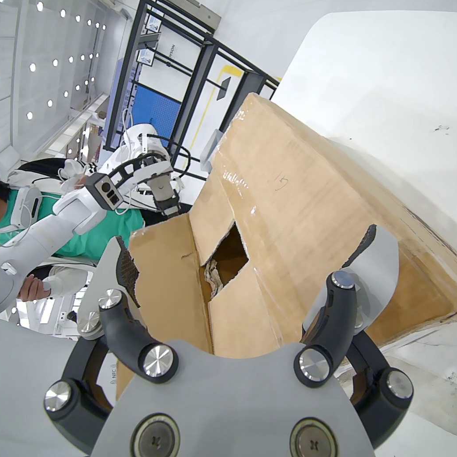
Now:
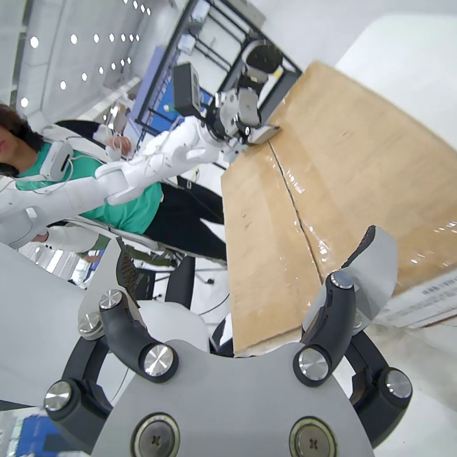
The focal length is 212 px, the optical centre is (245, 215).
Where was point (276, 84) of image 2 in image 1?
[239, 86]
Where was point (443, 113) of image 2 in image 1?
[394, 119]
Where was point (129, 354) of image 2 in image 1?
on the gripper
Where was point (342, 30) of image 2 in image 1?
[299, 19]
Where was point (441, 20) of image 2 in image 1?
[384, 14]
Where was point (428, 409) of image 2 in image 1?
[411, 423]
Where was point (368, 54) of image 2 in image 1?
[318, 58]
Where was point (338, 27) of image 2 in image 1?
[295, 17]
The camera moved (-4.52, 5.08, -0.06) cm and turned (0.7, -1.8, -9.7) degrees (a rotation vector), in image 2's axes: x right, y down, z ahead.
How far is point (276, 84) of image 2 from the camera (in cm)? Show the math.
Same point in image 1: (239, 86)
Lens distortion: small
With the camera's turn undone = (239, 86) rotated by (-0.7, 1.8, 9.7) degrees = (267, 91)
Disparity in x = 267 - 276 = -9 px, too small to triangulate
Depth ≈ 143.4 cm
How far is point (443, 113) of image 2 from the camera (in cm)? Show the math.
Same point in image 1: (394, 119)
Lens distortion: too large to triangulate
Depth ≈ 26.7 cm
